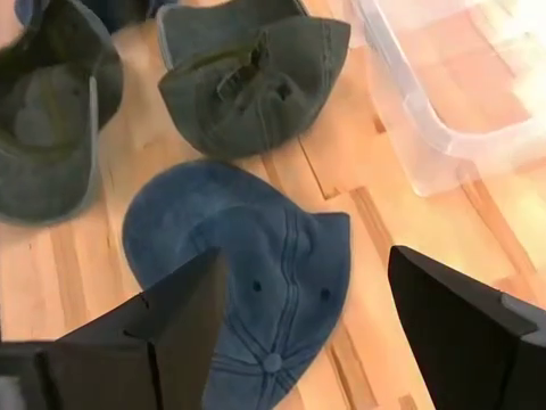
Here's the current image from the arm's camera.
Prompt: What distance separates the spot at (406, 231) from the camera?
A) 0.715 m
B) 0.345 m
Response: B) 0.345 m

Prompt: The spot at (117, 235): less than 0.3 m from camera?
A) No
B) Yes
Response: A) No

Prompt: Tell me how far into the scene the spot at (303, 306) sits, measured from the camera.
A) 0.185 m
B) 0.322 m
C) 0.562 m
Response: B) 0.322 m

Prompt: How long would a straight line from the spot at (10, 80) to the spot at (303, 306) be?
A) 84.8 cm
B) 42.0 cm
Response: B) 42.0 cm

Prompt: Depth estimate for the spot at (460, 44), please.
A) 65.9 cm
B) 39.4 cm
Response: B) 39.4 cm

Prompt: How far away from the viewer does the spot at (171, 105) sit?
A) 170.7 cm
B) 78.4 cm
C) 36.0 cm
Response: C) 36.0 cm

